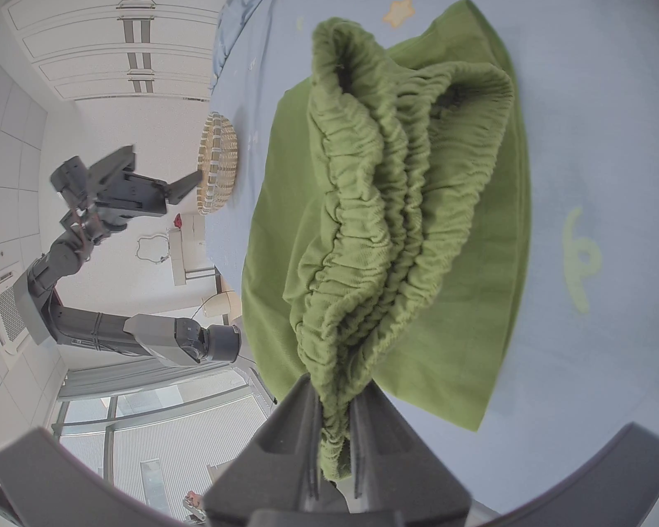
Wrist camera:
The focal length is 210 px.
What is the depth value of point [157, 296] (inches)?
Approximately 114.6in

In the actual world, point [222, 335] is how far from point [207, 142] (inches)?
Approximately 22.1in

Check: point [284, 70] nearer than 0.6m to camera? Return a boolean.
True

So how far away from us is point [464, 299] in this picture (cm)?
Approximately 11.6cm

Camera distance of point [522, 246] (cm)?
Approximately 9.2cm

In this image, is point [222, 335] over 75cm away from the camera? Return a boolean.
False

